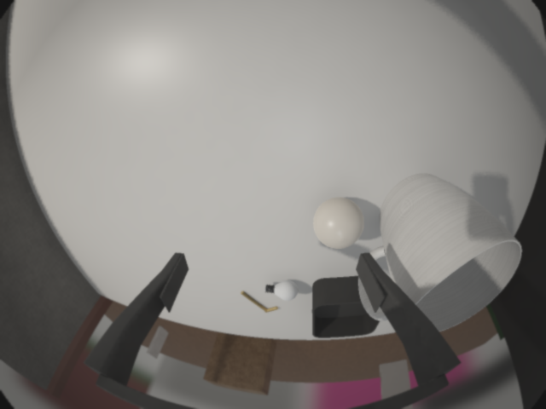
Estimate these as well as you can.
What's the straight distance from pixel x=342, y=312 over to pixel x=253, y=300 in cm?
13
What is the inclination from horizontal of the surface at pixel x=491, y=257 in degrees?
88
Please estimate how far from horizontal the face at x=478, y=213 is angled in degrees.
88
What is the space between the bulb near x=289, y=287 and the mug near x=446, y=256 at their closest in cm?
9
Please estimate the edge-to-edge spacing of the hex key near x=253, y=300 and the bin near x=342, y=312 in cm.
5
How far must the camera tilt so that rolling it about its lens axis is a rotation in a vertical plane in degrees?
58
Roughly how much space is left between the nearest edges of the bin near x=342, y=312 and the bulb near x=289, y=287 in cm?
2
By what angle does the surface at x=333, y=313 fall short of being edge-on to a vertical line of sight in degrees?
89
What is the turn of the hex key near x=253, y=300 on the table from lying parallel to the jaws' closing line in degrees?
51
